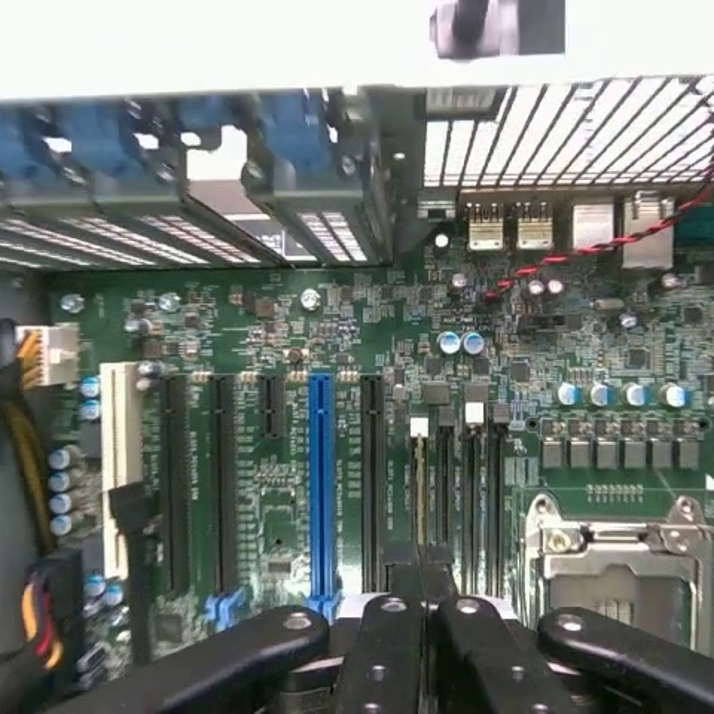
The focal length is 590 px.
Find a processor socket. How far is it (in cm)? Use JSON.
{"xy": [640, 573], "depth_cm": 22.7}
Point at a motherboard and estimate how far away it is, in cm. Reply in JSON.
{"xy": [307, 420], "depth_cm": 23.9}
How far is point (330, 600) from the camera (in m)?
0.232
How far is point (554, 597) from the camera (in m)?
0.232
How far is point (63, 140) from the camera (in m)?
0.125
